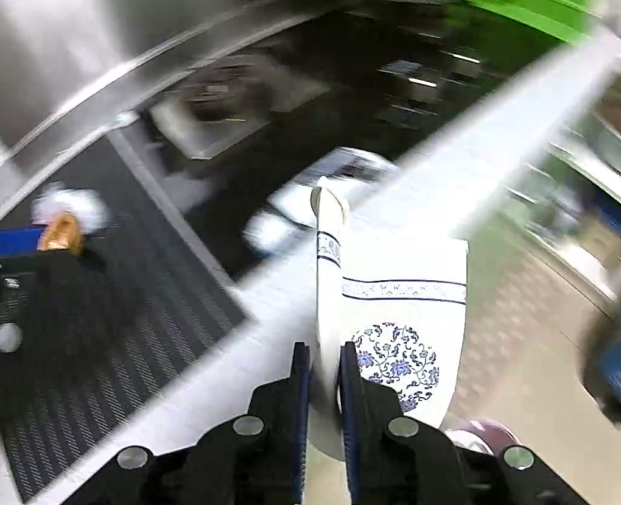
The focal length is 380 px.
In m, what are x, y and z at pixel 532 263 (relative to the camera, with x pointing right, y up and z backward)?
(0.750, -0.033, -1.112)

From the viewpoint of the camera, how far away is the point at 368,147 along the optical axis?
1.249 feet

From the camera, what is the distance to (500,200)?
344 millimetres

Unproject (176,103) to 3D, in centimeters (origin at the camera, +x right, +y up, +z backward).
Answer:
(-19.4, 21.6, -48.9)

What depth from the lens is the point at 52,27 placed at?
385 mm

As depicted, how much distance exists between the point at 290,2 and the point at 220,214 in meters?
0.52

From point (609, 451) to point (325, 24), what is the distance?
1.32m

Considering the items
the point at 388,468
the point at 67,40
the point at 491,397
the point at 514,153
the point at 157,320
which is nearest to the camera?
the point at 388,468

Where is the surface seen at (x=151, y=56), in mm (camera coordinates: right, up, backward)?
(-266, 328, -527)

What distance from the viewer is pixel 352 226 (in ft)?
1.08

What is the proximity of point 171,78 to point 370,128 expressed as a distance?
387 millimetres

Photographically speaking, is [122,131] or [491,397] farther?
[491,397]

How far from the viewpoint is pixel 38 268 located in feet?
0.50

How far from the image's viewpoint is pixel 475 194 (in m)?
0.33

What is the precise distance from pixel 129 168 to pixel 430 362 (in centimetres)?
44.1

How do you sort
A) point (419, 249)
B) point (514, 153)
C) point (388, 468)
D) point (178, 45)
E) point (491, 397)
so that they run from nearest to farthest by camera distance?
point (388, 468) < point (419, 249) < point (514, 153) < point (178, 45) < point (491, 397)

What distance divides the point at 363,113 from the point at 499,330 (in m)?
0.88

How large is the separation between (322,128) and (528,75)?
0.34 m

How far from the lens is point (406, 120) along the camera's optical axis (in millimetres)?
400

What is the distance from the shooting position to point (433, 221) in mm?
324

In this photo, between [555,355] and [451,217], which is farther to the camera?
[555,355]

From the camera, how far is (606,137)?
0.72 meters

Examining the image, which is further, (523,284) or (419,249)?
(523,284)
